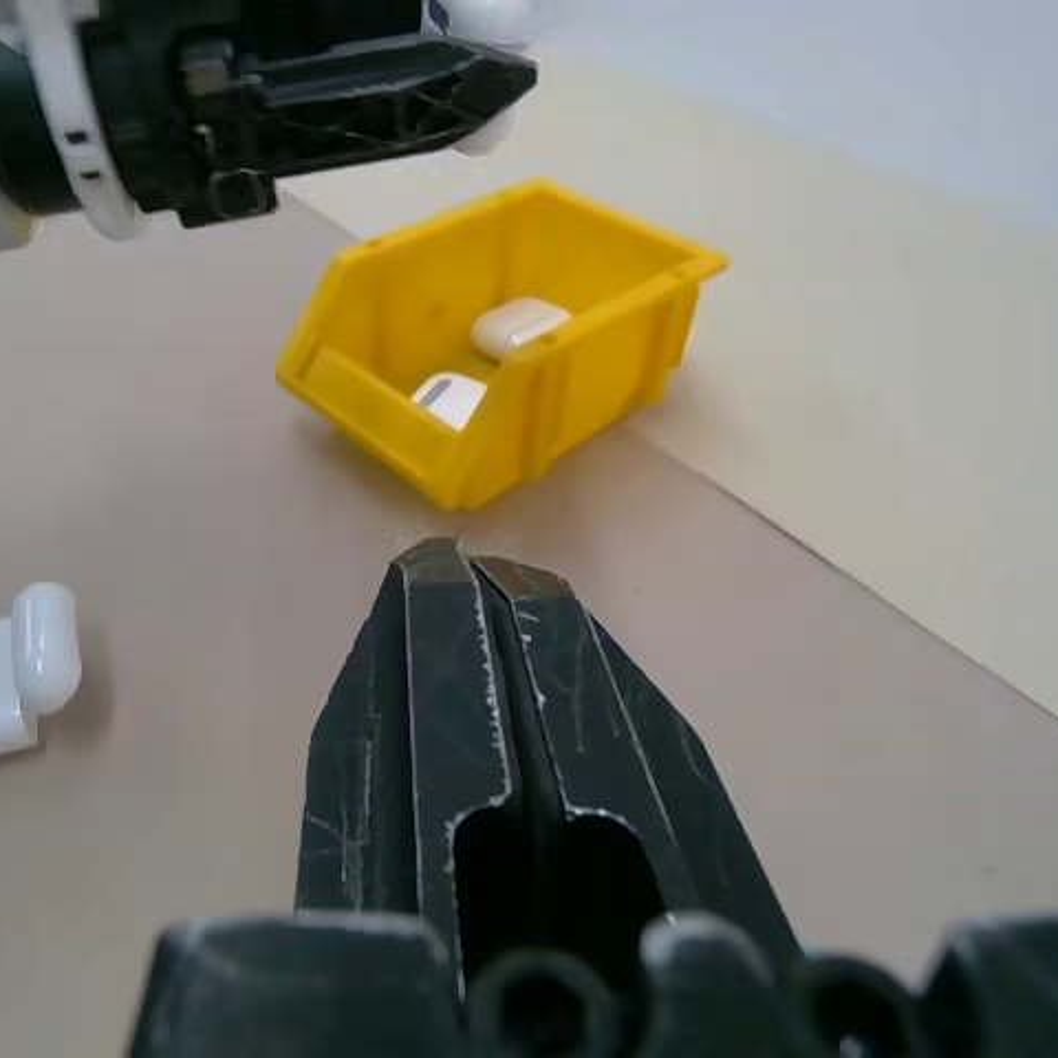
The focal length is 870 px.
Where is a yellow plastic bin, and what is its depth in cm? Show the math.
Position in the image: (400, 298)
Edge pixels: (346, 252), (634, 409)
Size in pixels = sqrt((634 - 346)^2 + (409 - 252)^2) = 328 px
Physical size: about 14.4 cm
Depth = focal length * physical size / size in pixels = 870 * 14.4 / 328 = 38.2 cm
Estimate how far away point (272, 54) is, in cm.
20.3
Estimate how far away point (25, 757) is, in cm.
27.9
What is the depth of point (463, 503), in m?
0.344
